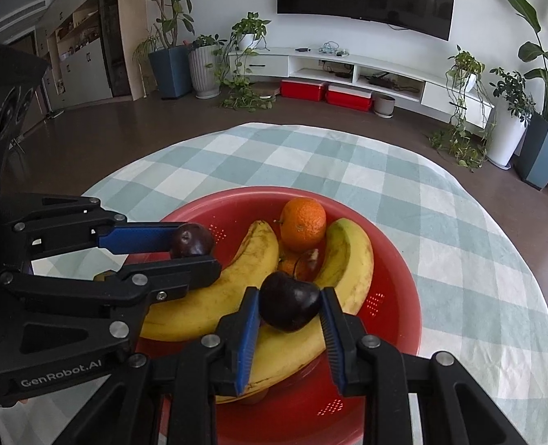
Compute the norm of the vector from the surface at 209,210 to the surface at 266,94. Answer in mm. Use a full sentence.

The 3D distance between the surface at 209,210 and the surface at 266,94 comes to 1959 millimetres.

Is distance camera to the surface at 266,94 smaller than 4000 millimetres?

yep

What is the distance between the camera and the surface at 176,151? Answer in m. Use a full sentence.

The estimated depth of the surface at 176,151 from the camera is 0.367 metres.

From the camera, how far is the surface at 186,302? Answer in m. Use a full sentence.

Measured from the camera, the surface at 186,302 is 0.121 metres away.

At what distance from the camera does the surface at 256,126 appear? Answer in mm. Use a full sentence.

The distance from the camera to the surface at 256,126 is 435 millimetres.

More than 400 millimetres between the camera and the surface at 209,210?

nope

